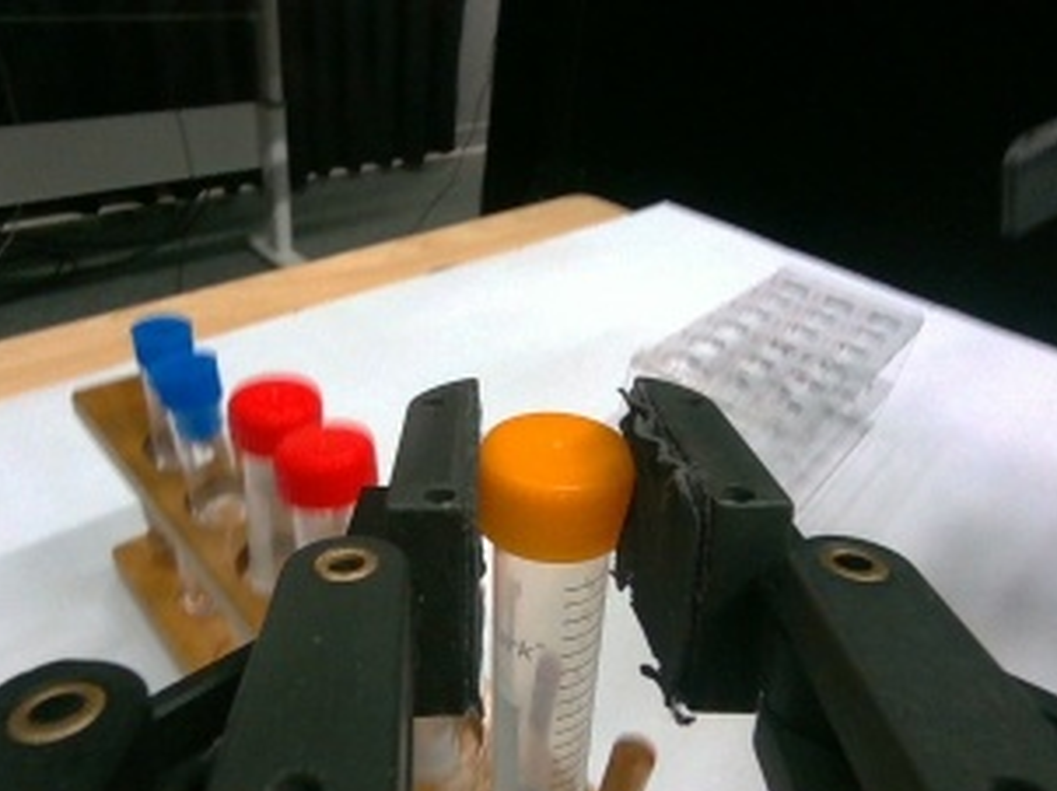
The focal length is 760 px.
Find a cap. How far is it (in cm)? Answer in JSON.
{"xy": [327, 453], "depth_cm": 15.2}
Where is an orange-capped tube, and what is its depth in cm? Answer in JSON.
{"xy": [551, 456], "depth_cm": 8.7}
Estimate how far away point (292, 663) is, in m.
0.058
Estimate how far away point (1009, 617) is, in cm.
31.7
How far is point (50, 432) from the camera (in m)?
0.361
